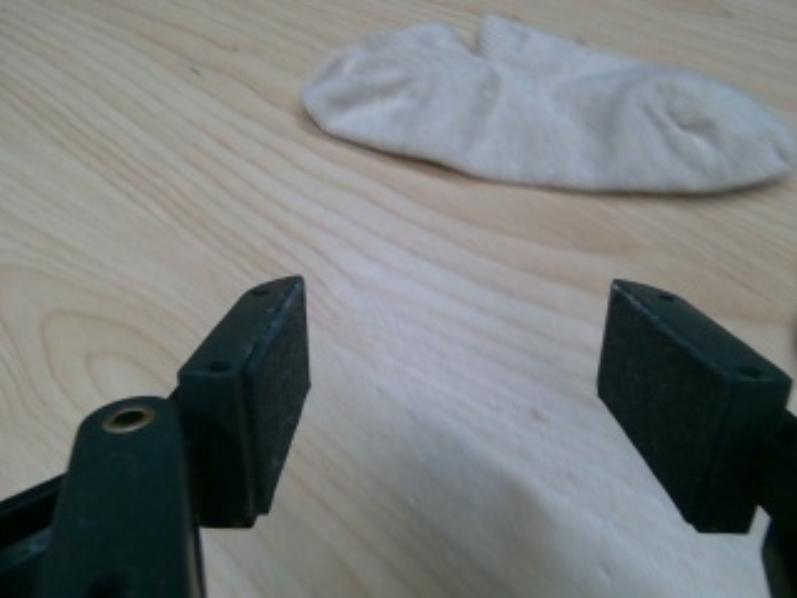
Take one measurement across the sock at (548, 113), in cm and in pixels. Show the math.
Physical span ~ 17.4 cm
Endpoints: (336, 55), (778, 177)
Span in pixels = sqrt((778 - 336)**2 + (177 - 55)**2) = 459 px
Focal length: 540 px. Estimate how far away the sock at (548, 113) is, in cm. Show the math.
Depth = focal length * physical span / span in pixels = 540 * 17.4 / 459 = 20.5 cm
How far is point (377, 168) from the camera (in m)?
0.192
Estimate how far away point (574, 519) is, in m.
0.125
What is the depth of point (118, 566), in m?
0.046
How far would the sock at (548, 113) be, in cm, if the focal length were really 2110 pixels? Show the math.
Depth = focal length * physical span / span in pixels = 2110 * 17.4 / 459 = 80.0 cm
